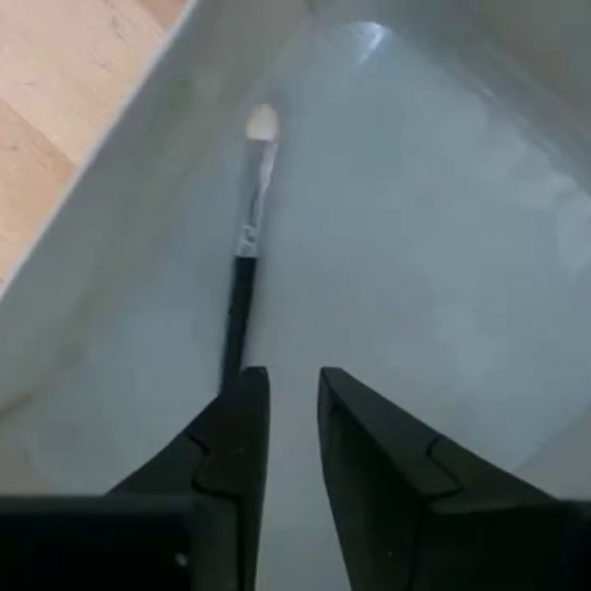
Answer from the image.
How far are the gripper fingertips from the grey bin near x=491, y=231?

7 cm

